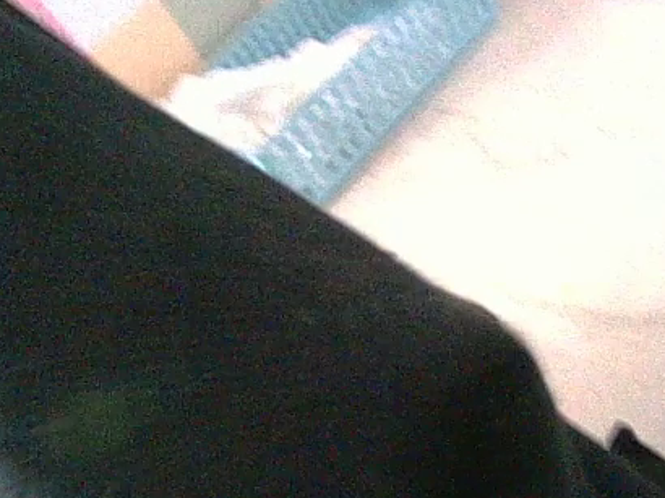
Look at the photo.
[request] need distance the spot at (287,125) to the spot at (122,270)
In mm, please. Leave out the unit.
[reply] 438
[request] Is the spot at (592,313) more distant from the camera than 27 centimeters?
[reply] yes
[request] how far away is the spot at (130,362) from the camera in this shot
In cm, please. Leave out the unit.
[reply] 6.1
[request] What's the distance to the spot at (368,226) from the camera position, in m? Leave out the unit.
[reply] 0.497
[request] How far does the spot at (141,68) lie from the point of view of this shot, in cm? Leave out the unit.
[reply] 64.1
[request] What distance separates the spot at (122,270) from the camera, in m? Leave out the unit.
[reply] 0.064
